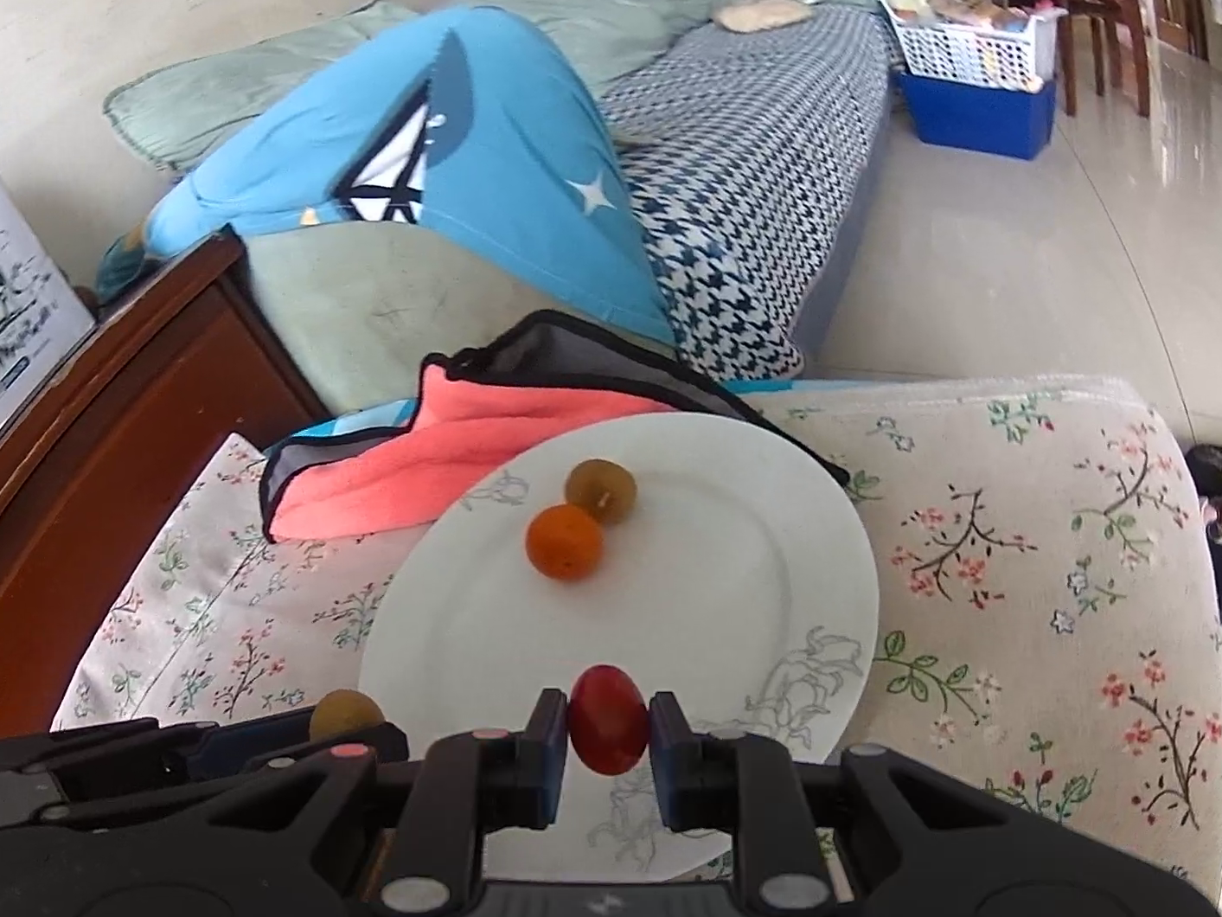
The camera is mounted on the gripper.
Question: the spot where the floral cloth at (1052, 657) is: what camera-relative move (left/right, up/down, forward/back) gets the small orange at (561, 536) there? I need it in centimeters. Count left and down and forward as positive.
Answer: (-16.5, 4.1, -7.0)

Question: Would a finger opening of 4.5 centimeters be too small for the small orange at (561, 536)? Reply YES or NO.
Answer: NO

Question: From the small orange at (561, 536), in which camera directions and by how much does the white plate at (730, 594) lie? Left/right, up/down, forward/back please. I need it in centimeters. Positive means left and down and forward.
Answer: (-6.1, 2.1, -1.7)

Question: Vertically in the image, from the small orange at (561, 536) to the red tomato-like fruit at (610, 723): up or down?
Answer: down

